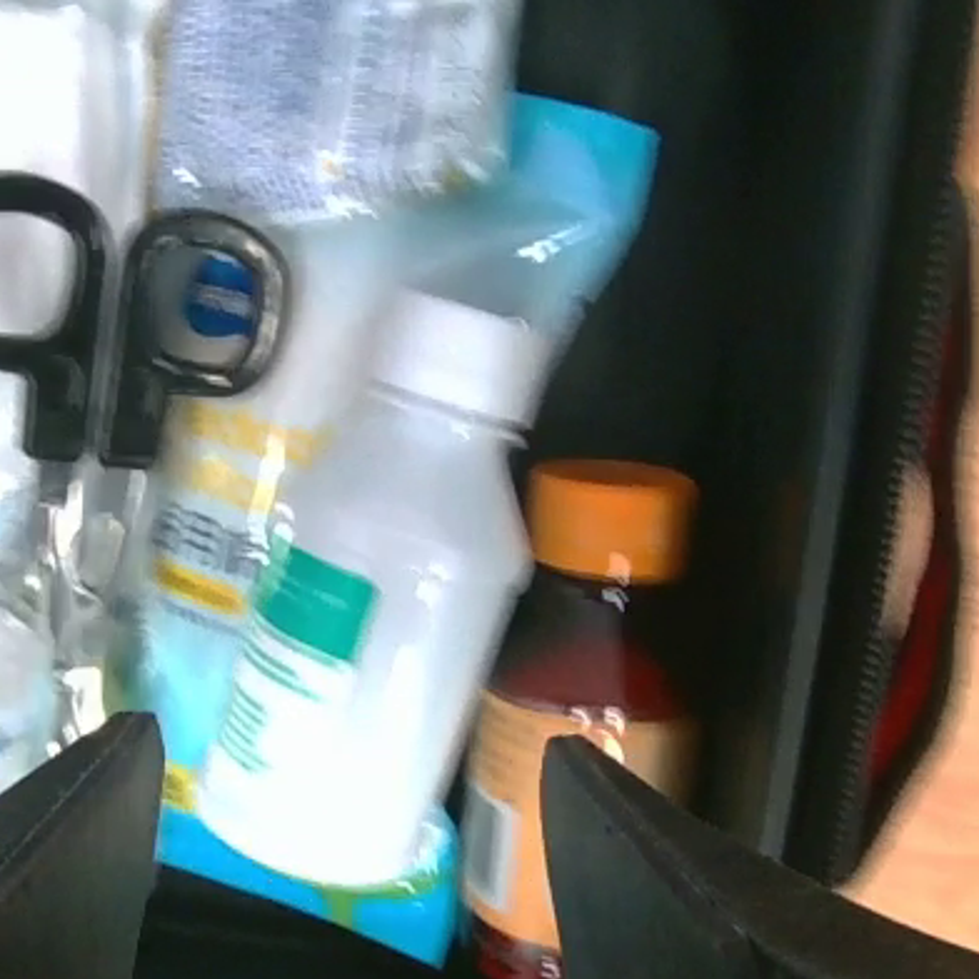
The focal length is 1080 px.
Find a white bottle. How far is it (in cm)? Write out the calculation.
Pixel: (395, 575)
Edge pixels: (278, 871), (490, 315)
Span in the image = √((490 − 278)² + (871 − 315)²) = 595 px
Actual span ≈ 10.0 cm
Depth = focal length × actual span / span in the image = 1080 × 10.0 / 595 = 18.2 cm
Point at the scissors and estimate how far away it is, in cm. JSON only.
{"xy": [101, 373], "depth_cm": 20.2}
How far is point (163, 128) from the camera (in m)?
0.193
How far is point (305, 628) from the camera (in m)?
0.177
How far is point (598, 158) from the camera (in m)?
0.182
